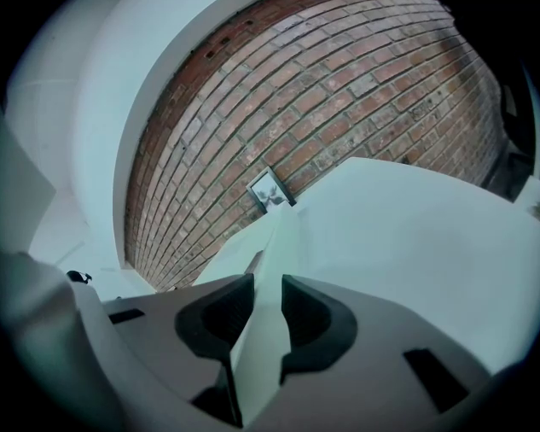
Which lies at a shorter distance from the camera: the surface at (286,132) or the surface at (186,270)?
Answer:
The surface at (286,132)
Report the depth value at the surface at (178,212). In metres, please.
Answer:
About 0.567 m
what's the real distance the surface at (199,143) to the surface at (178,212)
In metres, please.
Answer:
About 0.354 m
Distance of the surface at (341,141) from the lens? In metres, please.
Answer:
About 0.337 m
